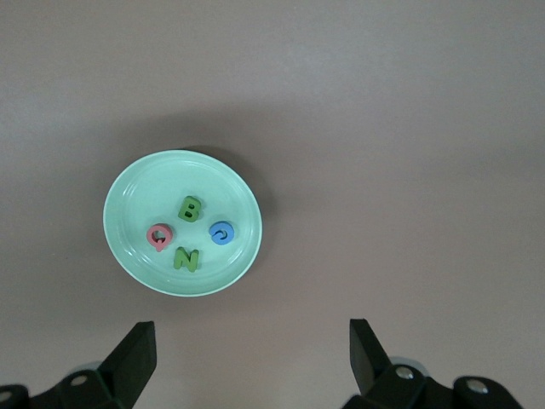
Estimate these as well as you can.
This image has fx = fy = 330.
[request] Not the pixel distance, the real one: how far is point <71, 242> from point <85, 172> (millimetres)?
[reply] 103mm
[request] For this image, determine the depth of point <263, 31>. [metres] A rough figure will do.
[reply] 0.37m
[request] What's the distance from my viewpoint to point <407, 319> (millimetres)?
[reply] 498mm
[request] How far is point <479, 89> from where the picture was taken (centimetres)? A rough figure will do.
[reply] 39cm
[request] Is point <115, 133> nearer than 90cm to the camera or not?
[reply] yes
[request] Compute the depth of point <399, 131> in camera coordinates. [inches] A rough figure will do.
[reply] 16in
